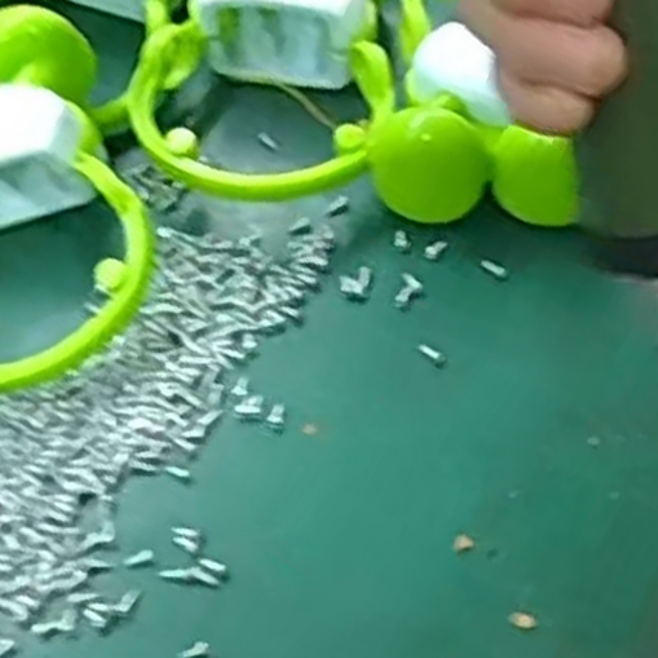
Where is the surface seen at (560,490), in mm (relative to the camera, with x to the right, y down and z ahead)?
(75, 52, 375)

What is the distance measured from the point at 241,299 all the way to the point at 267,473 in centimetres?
6.8

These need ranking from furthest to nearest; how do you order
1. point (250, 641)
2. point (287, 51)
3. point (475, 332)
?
point (287, 51), point (475, 332), point (250, 641)

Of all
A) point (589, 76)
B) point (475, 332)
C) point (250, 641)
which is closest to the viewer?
point (589, 76)

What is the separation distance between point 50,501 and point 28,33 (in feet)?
0.544

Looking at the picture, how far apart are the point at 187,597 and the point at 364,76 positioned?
203 mm

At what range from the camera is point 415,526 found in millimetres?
371

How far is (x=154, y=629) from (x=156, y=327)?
108mm

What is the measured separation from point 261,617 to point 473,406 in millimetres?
100

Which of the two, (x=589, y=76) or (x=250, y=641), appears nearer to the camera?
(x=589, y=76)

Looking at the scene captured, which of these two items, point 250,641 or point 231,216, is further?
point 231,216

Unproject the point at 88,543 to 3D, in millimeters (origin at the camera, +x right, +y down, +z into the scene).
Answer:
(-76, 68, 369)

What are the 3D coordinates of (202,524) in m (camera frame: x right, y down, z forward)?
(-0.040, 0.063, 0.372)

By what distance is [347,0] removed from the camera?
0.435 metres

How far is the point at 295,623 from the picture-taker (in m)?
0.355

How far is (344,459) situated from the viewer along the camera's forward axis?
1.255 feet

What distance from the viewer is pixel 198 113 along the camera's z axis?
0.470 meters

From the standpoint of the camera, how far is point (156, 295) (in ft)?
1.367

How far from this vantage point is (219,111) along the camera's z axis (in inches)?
18.39

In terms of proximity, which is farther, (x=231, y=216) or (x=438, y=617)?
(x=231, y=216)

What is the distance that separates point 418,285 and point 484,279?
2.4 centimetres

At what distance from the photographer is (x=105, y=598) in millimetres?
359

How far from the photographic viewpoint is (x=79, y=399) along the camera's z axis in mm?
393
